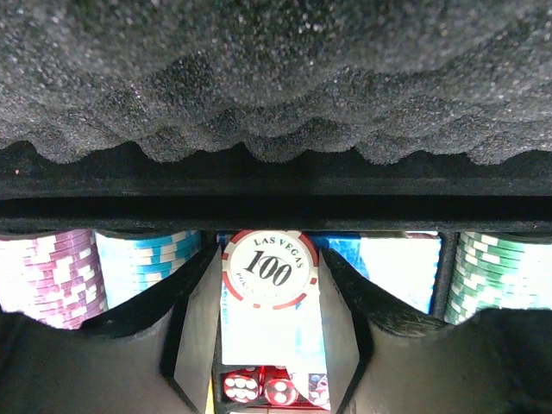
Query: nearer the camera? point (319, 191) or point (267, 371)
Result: point (319, 191)
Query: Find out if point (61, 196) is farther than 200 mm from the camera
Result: nope
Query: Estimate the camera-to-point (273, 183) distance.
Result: 128 mm
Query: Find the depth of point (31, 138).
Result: 118 mm
